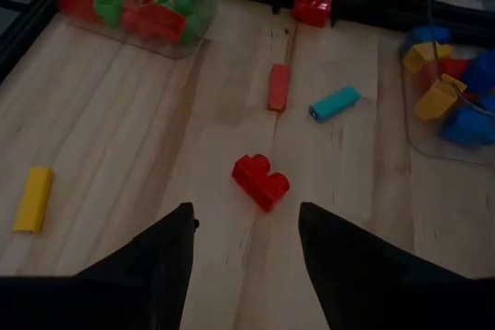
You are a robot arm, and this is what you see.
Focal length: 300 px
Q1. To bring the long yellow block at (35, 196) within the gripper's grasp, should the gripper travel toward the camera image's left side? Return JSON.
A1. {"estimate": "yes"}

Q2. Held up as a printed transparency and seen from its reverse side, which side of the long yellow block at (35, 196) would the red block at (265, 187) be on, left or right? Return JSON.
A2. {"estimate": "left"}

